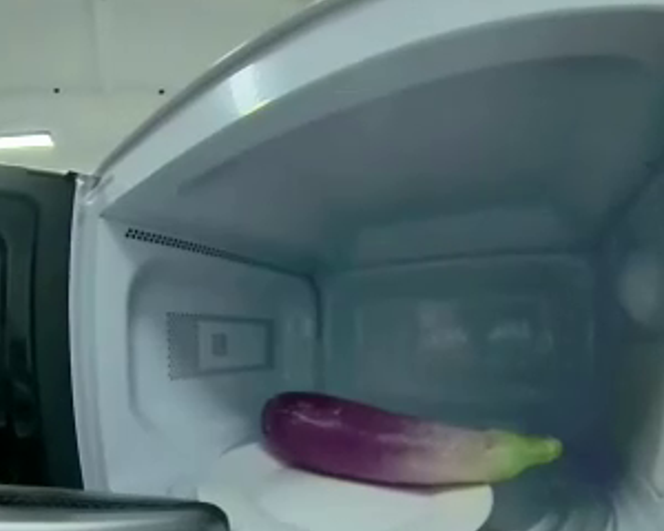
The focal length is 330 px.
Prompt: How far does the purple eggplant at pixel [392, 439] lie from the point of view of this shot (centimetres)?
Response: That's 15.5 centimetres.

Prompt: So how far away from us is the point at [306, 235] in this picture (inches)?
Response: The camera is 10.9 inches from the point at [306, 235].

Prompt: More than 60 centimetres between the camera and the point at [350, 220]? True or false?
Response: False

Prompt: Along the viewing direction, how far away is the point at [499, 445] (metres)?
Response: About 0.143 metres from the camera.

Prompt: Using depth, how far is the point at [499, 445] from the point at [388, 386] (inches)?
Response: My estimate is 8.0 inches.

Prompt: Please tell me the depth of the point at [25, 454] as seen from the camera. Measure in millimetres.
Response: Maybe 122 millimetres.

